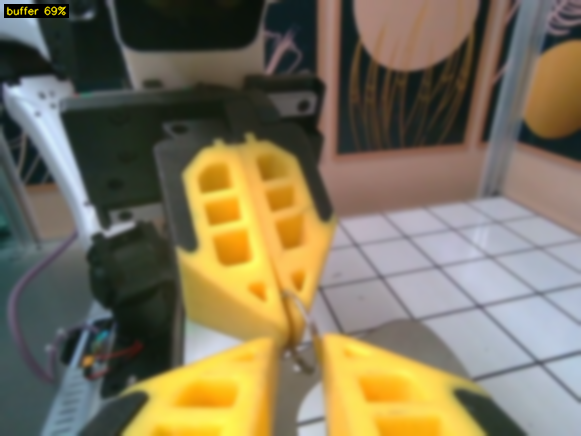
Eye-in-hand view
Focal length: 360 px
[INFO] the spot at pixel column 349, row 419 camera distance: 5.7 cm
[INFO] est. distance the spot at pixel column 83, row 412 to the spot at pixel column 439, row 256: 54.4 cm
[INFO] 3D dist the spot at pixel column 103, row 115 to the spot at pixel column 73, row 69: 12.6 cm
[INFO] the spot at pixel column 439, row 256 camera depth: 60.6 cm
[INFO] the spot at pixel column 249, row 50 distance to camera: 13.9 cm
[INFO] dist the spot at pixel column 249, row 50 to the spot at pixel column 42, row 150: 35.6 cm
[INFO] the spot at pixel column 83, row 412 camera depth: 36.8 cm
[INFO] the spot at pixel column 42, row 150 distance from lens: 38.7 cm
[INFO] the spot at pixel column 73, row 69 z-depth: 21.0 cm
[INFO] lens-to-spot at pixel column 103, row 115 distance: 11.8 cm
